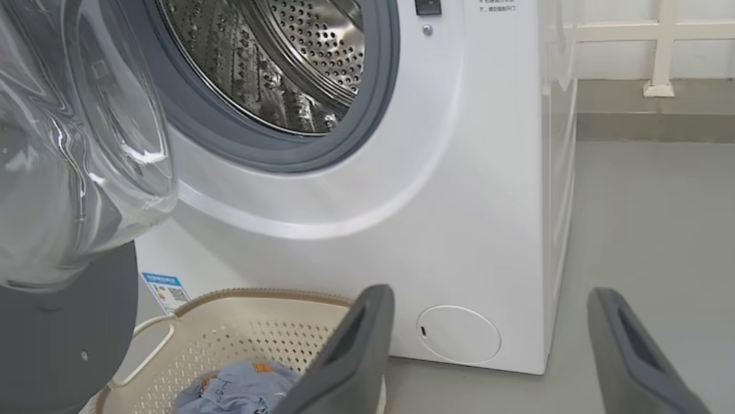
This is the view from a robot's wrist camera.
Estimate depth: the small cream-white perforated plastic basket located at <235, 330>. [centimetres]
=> Estimated at 70.5 cm.
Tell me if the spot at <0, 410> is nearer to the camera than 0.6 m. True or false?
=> True.
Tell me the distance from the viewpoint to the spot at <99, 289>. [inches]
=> Estimated at 16.0 in.
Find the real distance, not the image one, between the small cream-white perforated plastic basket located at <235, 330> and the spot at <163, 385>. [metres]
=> About 0.102 m apart.
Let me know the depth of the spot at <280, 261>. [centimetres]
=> I'd say 64.6 cm.
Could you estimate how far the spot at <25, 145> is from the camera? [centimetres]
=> 32.7 cm from the camera.
